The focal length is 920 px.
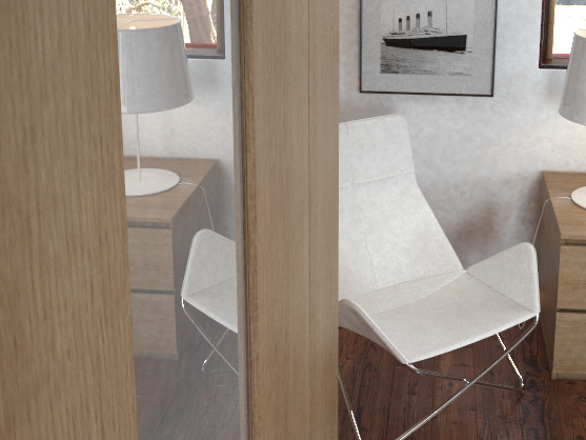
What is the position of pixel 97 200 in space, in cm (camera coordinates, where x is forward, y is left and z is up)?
(63, 13, 1)

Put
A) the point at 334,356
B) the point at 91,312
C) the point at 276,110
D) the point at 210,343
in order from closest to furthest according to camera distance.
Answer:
the point at 91,312 → the point at 210,343 → the point at 276,110 → the point at 334,356

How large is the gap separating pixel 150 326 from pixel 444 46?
8.72ft

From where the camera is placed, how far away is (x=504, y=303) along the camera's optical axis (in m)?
2.87

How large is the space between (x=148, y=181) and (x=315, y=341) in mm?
1058

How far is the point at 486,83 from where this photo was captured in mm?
3320

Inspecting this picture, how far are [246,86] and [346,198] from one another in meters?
1.98

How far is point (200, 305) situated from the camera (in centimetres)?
98

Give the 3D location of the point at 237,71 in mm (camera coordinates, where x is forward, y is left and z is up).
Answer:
(1073, 66, 174)

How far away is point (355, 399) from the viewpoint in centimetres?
300

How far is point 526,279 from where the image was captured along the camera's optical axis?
112 inches

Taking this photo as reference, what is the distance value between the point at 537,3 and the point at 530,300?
111 centimetres

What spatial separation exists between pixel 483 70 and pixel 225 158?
7.98 feet

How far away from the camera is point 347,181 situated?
121 inches

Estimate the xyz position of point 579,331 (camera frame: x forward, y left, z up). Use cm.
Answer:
(297, -92, -36)

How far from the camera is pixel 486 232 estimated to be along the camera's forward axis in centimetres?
357

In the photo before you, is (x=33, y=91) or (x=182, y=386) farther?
(x=182, y=386)

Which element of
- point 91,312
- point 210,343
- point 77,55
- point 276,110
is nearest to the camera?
point 77,55

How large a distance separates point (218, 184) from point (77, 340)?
417mm

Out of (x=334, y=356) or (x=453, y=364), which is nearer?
(x=334, y=356)

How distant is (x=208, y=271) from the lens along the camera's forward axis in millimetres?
1004

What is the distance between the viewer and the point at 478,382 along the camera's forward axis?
279 centimetres

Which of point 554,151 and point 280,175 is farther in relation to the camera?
point 554,151
